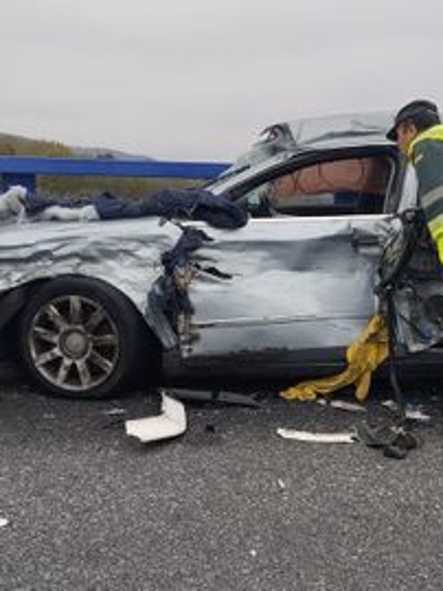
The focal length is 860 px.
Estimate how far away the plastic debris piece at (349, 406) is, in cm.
459.0
